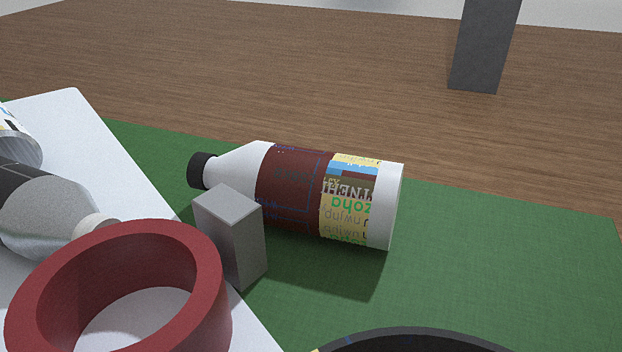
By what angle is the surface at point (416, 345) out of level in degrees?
87 deg
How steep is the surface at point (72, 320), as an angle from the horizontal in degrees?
90 deg
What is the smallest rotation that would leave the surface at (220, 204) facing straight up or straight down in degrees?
0 deg
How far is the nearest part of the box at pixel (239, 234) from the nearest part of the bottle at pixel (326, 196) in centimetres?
1.2 cm
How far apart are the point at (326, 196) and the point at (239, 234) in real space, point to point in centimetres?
6.3 cm
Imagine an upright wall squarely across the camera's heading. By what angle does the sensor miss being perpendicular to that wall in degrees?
55 deg
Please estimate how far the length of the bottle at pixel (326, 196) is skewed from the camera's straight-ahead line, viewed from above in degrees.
72 deg
